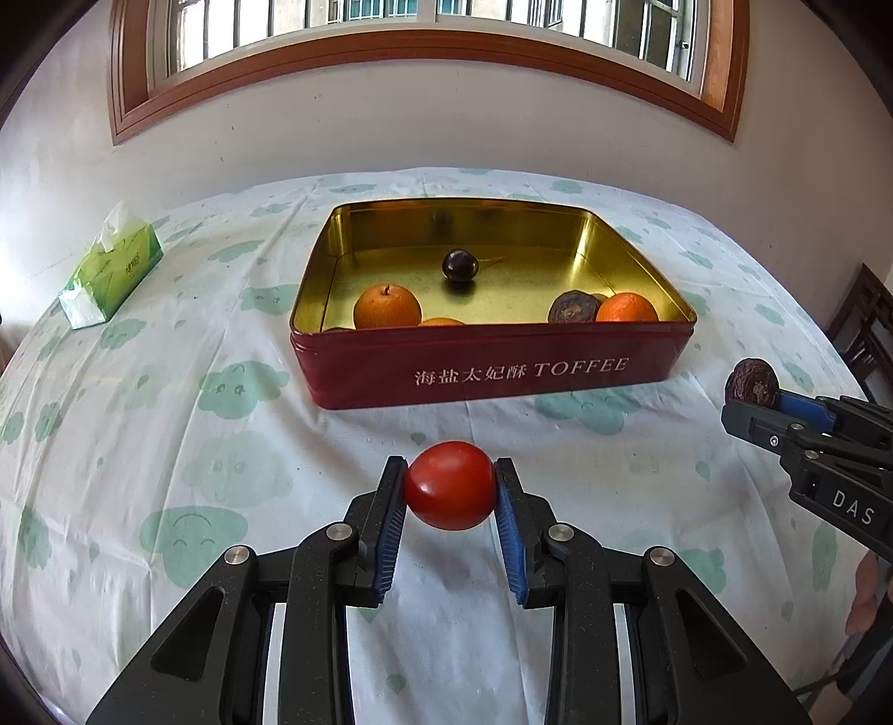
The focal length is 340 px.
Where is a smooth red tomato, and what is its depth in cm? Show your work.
Pixel: (451, 482)
Endpoints: (445, 441), (453, 530)
Apparent size = √((453 - 445)² + (530 - 441)²) = 89 px
Real size ≈ 2.9 cm
Depth = focal length × real size / apparent size = 340 × 2.9 / 89 = 11.1 cm
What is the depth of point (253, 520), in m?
0.131
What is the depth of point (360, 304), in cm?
19.2
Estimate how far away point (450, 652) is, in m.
0.101
